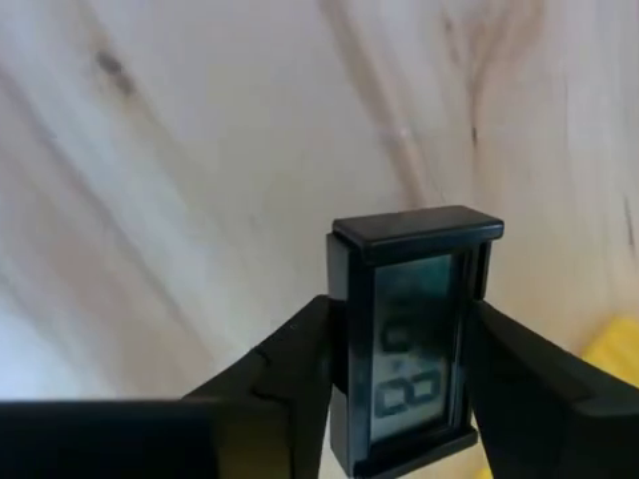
* **pixel x=370, y=285 camera depth (centimeters):** 9
* **true distance pixel x=370, y=285 to pixel x=541, y=297 (centimeters):** 8
* **which nearer pixel x=256, y=262 vs pixel x=338, y=49:** pixel x=338, y=49
* **3D distance between pixel x=482, y=379 and pixel x=256, y=262 (centimeters):** 7
* **further back: pixel x=284, y=346 or pixel x=541, y=297:** pixel x=541, y=297
* **depth difference (pixel x=8, y=265 farther than pixel x=482, y=379) (centimeters):** 5
* **Distance (pixel x=284, y=346, pixel x=338, y=49) (centimeters):** 7
